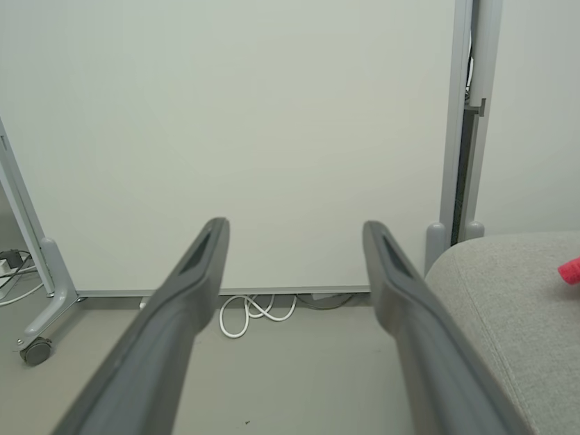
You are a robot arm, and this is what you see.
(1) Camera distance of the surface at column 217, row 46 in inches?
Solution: 25 in
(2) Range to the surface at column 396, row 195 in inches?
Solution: 29 in
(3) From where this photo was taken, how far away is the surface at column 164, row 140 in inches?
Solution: 29 in
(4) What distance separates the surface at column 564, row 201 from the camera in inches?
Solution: 27 in
